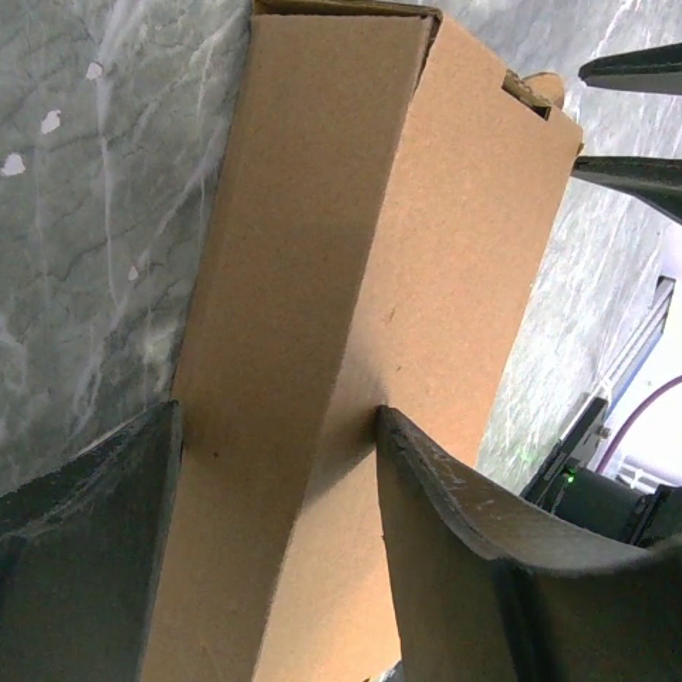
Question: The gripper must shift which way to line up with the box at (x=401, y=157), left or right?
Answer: right

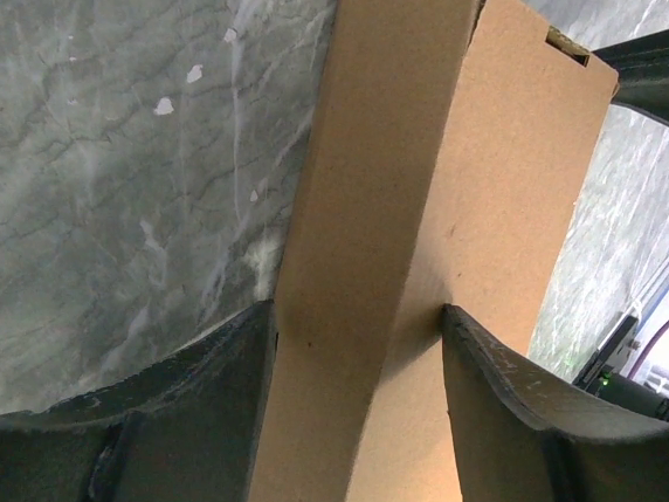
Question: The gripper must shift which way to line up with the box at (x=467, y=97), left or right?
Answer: right

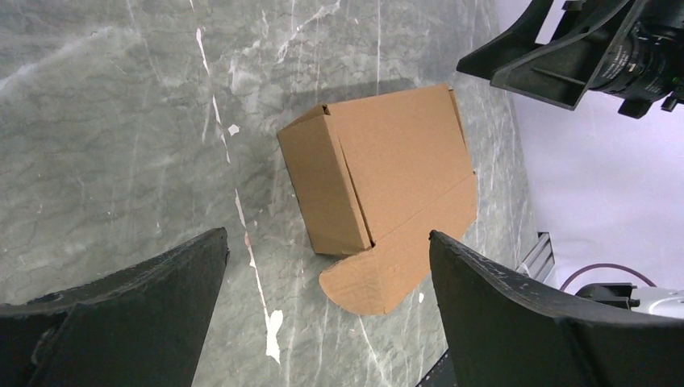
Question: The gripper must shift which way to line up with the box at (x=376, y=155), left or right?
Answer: right

